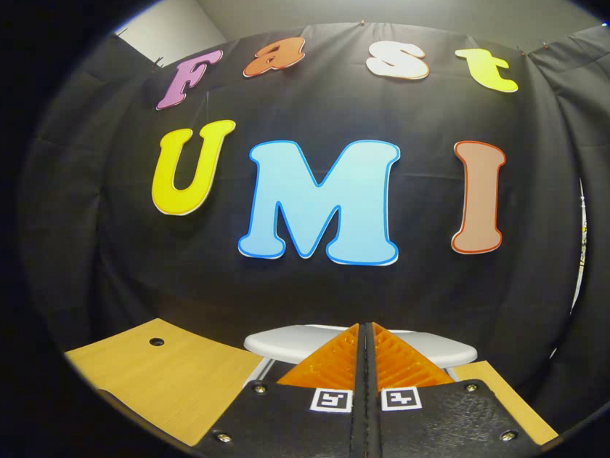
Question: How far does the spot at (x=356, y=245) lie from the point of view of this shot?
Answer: 45.4 cm

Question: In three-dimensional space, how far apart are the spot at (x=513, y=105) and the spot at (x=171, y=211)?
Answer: 106.9 cm

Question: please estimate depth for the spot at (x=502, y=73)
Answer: 36.2 cm

